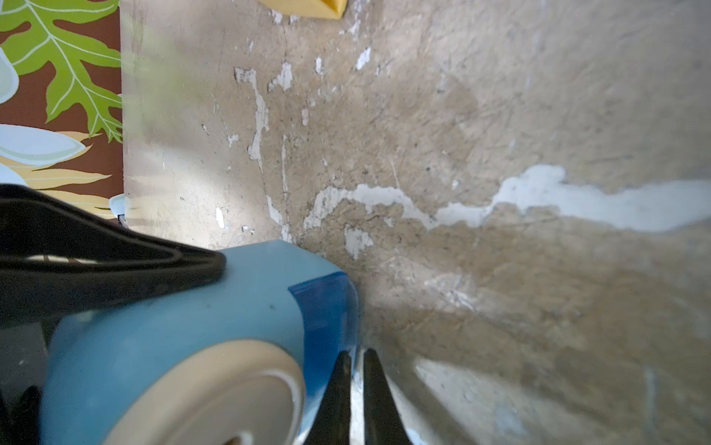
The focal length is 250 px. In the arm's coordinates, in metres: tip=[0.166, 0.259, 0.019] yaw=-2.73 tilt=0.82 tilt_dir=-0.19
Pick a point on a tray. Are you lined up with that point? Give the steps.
Tray: at (325, 304)
Where the gripper would land if lowered vertically: (355, 364)
Error right in the image ≈ -0.007 m
Error up in the image ≈ 0.022 m
Image right, in the arm's axes = (cos(yaw), sin(yaw)) = (cos(-2.73), sin(-2.73)) = (-0.916, -0.400)
Image up, in the arm's axes = (-sin(yaw), cos(yaw)) = (0.400, -0.916)
Move = error right * image right + error up * image up = -0.007 * (-0.916, -0.400) + 0.022 * (0.400, -0.916) = (0.015, -0.017) m
Goal = tip + move = (0.166, 0.259) + (0.015, -0.017) = (0.181, 0.242) m
Distance to move = sqrt(0.015^2 + (-0.017)^2) = 0.023 m
Lined up (within 0.02 m)? 0.023 >= 0.02, so no
